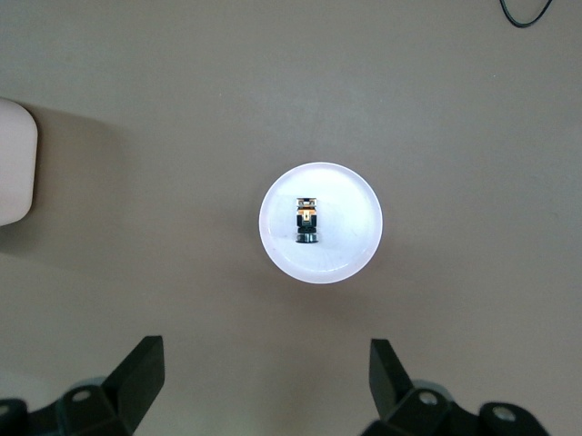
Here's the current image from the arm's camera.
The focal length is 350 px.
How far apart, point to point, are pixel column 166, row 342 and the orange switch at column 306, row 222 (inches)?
I'd say 13.1 in.
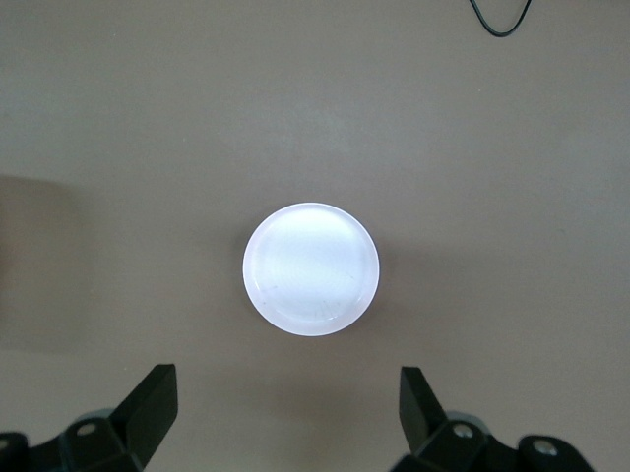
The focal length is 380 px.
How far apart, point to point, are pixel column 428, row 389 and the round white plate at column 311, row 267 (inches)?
I'd say 15.9 in.
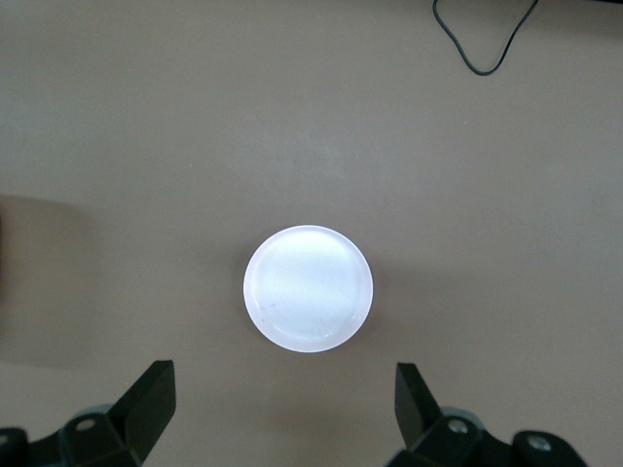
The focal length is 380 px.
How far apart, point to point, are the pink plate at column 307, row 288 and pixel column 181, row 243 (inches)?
I'd say 7.8 in.
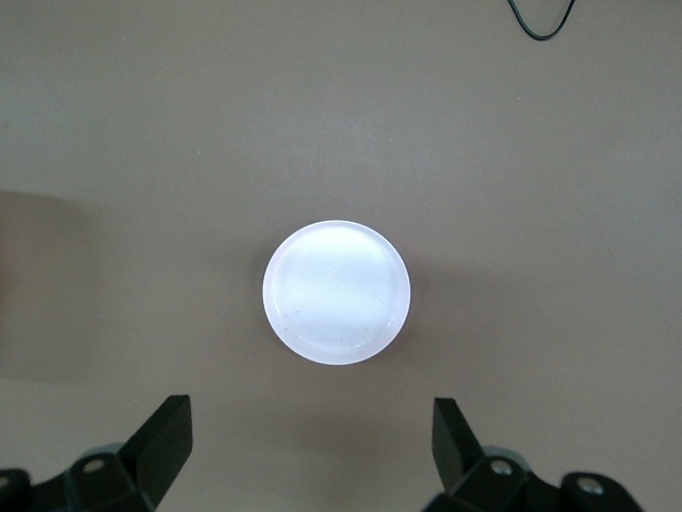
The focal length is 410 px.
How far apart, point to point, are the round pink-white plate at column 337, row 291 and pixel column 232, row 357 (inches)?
I'd say 6.7 in.
